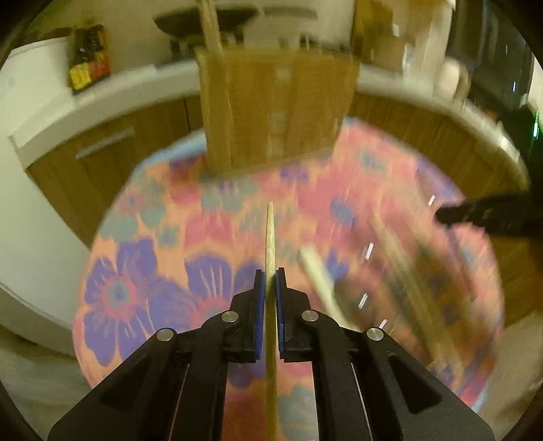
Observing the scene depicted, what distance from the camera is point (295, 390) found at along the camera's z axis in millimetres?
119

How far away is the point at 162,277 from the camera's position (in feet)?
0.533

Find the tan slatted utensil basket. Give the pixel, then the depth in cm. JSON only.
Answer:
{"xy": [272, 109], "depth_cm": 19.0}

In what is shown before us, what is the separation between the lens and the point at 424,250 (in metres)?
0.204

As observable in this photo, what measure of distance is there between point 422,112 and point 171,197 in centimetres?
89.0

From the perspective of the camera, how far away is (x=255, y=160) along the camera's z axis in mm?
236

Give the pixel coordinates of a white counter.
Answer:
(102, 102)

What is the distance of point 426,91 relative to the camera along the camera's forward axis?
485mm

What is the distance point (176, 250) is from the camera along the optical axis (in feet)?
0.589

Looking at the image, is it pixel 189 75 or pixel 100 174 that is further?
pixel 100 174

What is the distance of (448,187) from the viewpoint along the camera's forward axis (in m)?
0.297

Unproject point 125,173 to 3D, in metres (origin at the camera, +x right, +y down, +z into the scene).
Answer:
(-0.313, -0.110, 0.359)

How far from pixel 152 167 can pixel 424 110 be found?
91.1cm

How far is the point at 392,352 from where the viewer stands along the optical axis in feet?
0.170

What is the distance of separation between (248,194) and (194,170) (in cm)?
8.4

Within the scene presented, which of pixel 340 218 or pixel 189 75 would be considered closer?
pixel 340 218

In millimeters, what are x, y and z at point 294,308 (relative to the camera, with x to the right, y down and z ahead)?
(10, 36, 85)

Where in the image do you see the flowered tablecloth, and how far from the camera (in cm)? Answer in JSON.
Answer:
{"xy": [143, 271], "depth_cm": 16.2}

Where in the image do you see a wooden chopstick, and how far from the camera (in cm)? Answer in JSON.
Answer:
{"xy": [270, 234], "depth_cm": 14.8}

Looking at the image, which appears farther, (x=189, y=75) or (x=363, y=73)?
(x=363, y=73)

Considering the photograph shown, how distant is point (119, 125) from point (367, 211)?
430 mm
